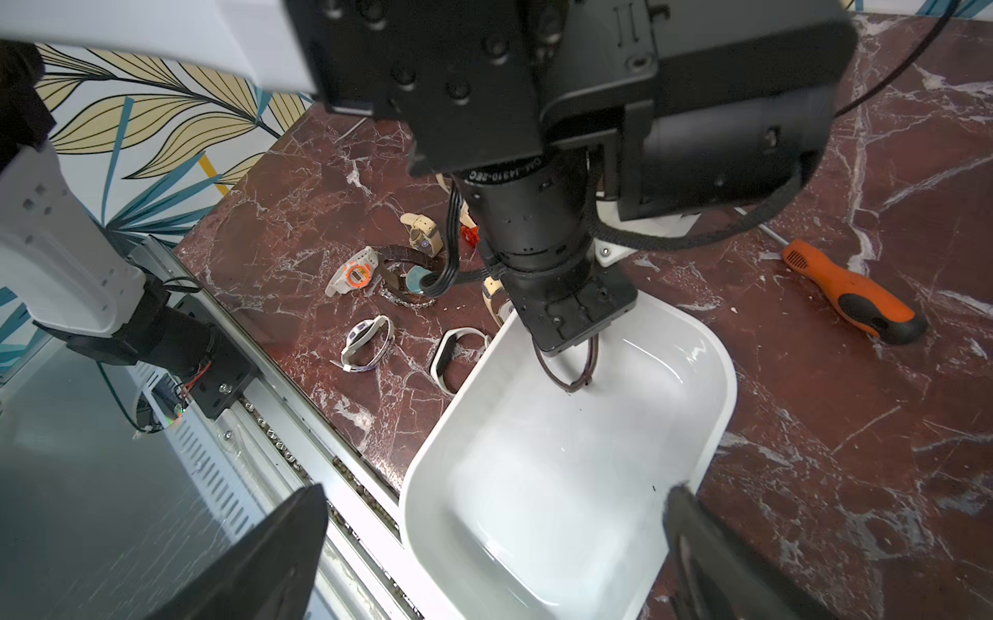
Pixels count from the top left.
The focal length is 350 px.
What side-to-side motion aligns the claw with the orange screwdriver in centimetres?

28.5 cm to the right

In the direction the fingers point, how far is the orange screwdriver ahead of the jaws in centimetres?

Approximately 17.8 cm

